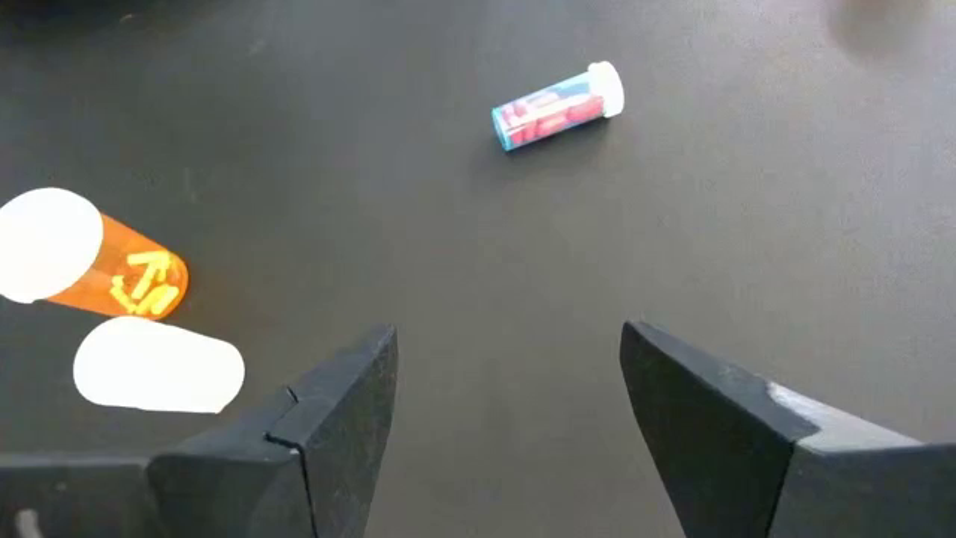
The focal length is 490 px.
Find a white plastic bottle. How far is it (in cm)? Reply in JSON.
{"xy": [157, 368], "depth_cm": 18.0}
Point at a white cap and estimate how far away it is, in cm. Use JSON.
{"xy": [45, 244], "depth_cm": 18.9}
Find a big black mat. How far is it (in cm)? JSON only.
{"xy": [478, 211], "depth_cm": 24.7}
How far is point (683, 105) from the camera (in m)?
0.255
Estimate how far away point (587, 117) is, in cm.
24.7
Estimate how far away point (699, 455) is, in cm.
7.7
